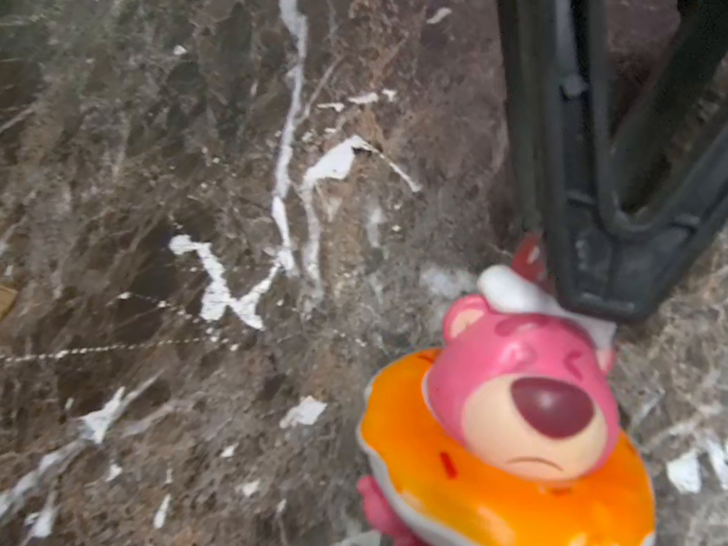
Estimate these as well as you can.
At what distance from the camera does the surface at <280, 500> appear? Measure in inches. Estimated at 5.8 in.
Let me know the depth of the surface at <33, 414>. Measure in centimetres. Roughly 19.2 cm from the viewpoint.
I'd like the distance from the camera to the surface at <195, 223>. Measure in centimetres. The surface at <195, 223> sits about 19.6 cm away.
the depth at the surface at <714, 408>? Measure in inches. About 4.4 in.
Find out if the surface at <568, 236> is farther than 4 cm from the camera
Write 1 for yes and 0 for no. 1
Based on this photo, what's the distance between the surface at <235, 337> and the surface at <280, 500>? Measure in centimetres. ~4.6 cm
